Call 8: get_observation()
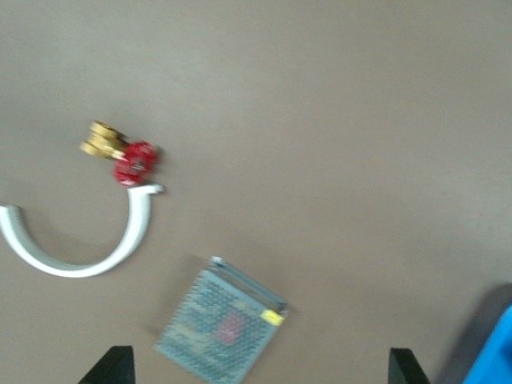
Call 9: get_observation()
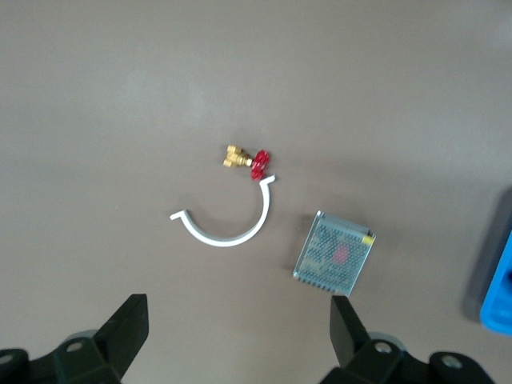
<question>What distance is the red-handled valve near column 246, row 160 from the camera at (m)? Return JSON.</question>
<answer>{"value_m": 0.522}</answer>
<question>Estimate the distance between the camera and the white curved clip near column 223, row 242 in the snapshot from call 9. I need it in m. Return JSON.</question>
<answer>{"value_m": 0.556}</answer>
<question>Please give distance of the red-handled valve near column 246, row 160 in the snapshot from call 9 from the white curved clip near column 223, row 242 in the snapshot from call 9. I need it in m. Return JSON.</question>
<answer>{"value_m": 0.154}</answer>
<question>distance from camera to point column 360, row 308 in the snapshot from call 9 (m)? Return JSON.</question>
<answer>{"value_m": 0.583}</answer>
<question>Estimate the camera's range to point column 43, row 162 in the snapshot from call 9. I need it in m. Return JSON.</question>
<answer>{"value_m": 0.575}</answer>
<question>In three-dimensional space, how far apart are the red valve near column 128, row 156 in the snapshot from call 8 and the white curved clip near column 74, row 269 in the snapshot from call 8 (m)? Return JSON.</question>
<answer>{"value_m": 0.155}</answer>
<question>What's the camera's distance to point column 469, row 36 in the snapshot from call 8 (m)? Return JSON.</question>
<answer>{"value_m": 0.445}</answer>
